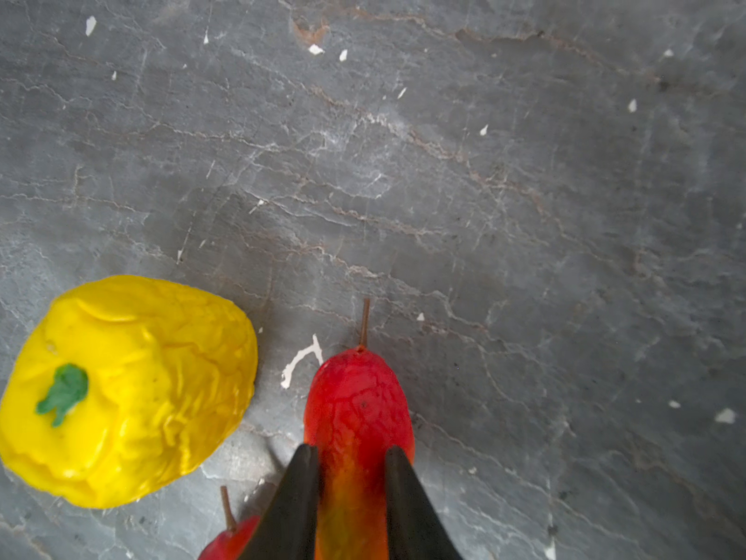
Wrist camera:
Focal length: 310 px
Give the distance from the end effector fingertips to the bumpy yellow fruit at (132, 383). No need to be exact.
Approximately 0.06 m.
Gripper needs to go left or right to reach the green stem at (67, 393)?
Left for the green stem at (67, 393).
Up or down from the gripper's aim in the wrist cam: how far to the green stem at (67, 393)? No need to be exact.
I'd say 0.03 m up.
